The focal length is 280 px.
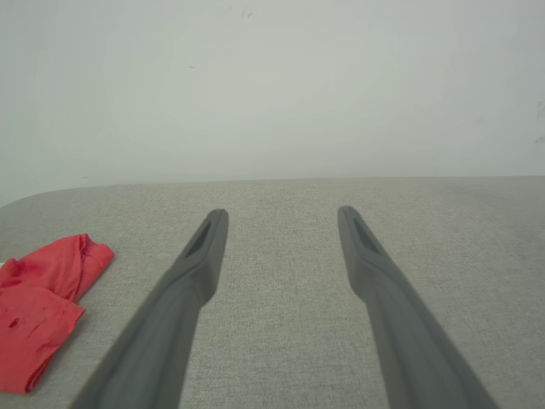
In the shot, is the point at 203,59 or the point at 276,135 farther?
the point at 276,135

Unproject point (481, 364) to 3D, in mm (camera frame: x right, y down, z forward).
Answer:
(155, 120, 192)

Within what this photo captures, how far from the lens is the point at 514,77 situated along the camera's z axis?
0.558 meters

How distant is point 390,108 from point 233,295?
0.532 m

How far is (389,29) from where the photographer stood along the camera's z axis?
1.667ft

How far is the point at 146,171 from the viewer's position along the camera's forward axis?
0.643 m

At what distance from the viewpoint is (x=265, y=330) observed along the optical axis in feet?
0.732

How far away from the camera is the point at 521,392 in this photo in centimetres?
17.5

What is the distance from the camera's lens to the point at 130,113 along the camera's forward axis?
57.7 centimetres

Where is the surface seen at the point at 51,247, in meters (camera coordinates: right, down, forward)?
(-0.213, 0.042, 0.279)

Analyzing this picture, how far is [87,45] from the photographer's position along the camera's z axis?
1.679 ft

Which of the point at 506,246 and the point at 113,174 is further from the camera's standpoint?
the point at 113,174

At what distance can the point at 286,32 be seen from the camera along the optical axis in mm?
509

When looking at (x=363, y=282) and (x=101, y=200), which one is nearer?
(x=363, y=282)

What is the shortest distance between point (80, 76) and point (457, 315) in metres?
0.699

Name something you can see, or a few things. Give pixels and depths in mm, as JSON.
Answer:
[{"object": "garment", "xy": [8, 317], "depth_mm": 207}]

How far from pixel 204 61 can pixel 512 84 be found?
2.225 feet

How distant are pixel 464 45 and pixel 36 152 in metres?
0.935
